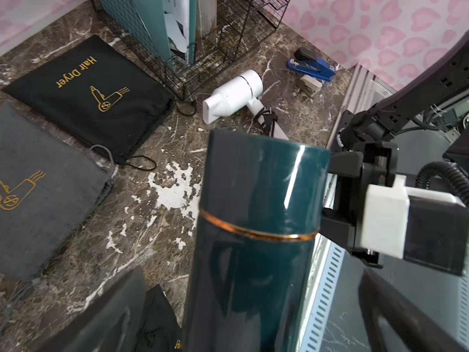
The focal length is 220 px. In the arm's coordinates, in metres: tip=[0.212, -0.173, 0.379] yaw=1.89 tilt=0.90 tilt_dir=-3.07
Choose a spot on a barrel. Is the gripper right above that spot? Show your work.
Barrel: pixel (255, 230)
Spot straight below the gripper: (249, 278)
Gap right in the image ≈ -0.003 m
Gap up in the image ≈ 0.018 m
Image right, in the arm's axes = (cos(yaw), sin(yaw)) = (cos(1.89), sin(1.89)) = (-0.314, 0.949)
Image up, in the arm's axes = (-sin(yaw), cos(yaw)) = (-0.949, -0.314)
Move = gap right * image right + gap up * image up = -0.003 * (-0.314, 0.949) + 0.018 * (-0.949, -0.314) = (-0.016, -0.008) m
Target = tip + move = (0.212, -0.173) + (-0.016, -0.008) = (0.196, -0.181) m
Distance to move = sqrt((-0.016)^2 + (-0.008)^2) = 0.018 m
Lined up (within 0.02 m)? 0.018 < 0.02, so yes
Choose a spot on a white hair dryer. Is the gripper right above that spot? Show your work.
White hair dryer: pixel (235, 96)
Spot straight below the gripper: (249, 278)
Gap right in the image ≈ 0.060 m (measured in the arm's xy plane; from this camera angle, the point appears left of the landing spot)
Gap up in the image ≈ 0.313 m
Image right, in the arm's axes = (cos(yaw), sin(yaw)) = (cos(1.89), sin(1.89)) = (-0.314, 0.949)
Image up, in the arm's axes = (-sin(yaw), cos(yaw)) = (-0.949, -0.314)
Move = gap right * image right + gap up * image up = 0.060 * (-0.314, 0.949) + 0.313 * (-0.949, -0.314) = (-0.316, -0.041) m
Target = tip + move = (0.212, -0.173) + (-0.316, -0.041) = (-0.104, -0.214) m
Distance to move = sqrt((-0.316)^2 + (-0.041)^2) = 0.319 m
Lined up (within 0.02 m)? 0.319 >= 0.02, so no
